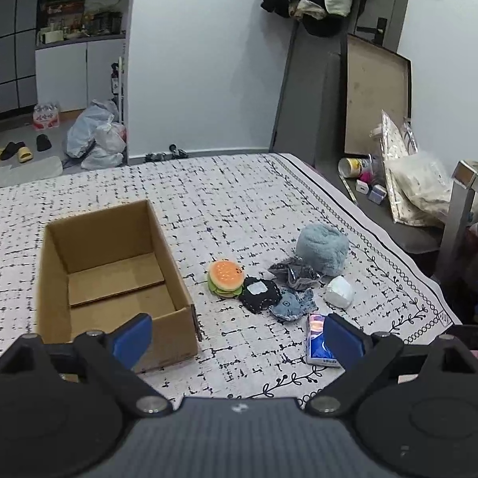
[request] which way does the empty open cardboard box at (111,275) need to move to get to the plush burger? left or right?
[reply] right
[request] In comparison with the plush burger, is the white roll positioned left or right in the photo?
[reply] right
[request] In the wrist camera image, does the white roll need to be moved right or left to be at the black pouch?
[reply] left
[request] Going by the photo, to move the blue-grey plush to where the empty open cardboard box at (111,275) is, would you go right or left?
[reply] left
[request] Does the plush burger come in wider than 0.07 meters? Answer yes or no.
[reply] no
